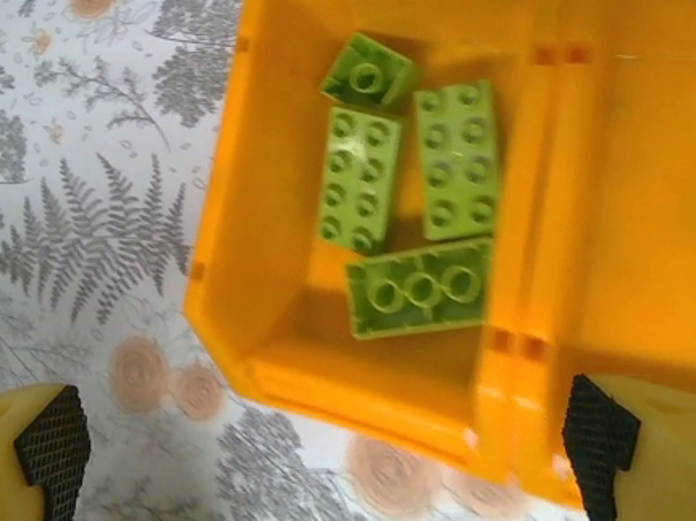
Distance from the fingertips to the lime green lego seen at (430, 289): 0.17 meters.
